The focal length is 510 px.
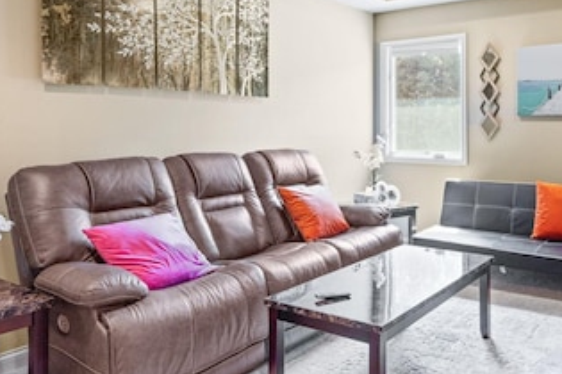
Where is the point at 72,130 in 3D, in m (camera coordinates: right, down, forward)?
(-1.13, -0.33, 3.20)

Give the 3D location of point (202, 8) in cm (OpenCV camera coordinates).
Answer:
(-51, -124, 363)

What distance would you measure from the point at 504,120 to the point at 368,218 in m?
1.67

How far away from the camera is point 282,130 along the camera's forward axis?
14.2ft

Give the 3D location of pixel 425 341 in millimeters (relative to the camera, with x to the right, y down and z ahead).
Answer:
(835, 879, 2895)

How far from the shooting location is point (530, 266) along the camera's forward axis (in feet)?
11.0

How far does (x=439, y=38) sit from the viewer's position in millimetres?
4640

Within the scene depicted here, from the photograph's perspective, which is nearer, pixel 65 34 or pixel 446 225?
pixel 65 34

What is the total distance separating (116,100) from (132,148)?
31 cm

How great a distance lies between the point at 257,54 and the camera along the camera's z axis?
4.02 metres

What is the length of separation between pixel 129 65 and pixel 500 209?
2.99 meters

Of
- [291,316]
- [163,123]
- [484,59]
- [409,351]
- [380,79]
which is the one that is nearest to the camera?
[291,316]

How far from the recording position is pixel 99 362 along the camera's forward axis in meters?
2.24

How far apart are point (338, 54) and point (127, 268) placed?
296cm

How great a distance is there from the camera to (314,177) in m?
4.10

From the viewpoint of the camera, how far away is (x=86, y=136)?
3.25m

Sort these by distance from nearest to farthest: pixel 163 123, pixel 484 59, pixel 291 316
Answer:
pixel 291 316
pixel 163 123
pixel 484 59

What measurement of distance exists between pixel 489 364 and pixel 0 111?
2.80 m

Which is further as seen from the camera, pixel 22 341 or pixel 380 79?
pixel 380 79

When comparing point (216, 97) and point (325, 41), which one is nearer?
point (216, 97)

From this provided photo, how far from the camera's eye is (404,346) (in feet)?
9.34

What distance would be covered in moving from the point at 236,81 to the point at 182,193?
1.04 meters

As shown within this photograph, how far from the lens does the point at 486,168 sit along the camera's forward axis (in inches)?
175
